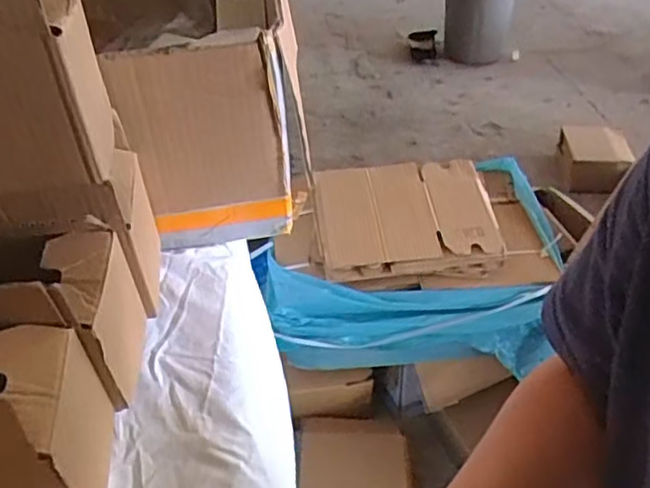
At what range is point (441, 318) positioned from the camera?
93.9cm

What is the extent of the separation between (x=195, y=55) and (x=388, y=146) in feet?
4.855

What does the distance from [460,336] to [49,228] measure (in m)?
0.654

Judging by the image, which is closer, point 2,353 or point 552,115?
point 2,353

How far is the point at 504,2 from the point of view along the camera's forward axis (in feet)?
7.582

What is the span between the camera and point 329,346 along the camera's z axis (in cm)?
97.8

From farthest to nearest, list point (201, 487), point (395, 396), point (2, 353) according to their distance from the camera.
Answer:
point (395, 396), point (201, 487), point (2, 353)

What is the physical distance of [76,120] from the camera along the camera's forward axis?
1.387 ft

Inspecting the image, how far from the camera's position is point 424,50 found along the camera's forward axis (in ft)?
8.088

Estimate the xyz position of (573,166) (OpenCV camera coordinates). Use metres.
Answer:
(0.658, -0.205, 1.709)

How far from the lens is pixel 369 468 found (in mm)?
1127

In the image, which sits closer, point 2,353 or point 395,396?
point 2,353

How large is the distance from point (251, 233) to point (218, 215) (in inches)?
1.69

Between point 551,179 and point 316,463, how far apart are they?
3.572 feet

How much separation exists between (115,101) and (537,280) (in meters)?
0.657

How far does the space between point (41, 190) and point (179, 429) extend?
20.9 cm

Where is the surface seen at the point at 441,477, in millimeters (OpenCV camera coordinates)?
(211, 424, 1172)

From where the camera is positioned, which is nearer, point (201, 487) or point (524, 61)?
point (201, 487)

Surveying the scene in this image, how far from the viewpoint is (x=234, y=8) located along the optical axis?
690 millimetres

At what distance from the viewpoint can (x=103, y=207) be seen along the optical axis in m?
0.471

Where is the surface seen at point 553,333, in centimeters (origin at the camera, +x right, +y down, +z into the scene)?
(14.0, 5.5, 39.7)

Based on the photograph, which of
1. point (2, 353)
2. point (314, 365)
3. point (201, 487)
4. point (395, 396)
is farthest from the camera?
point (395, 396)

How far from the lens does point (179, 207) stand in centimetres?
62.2
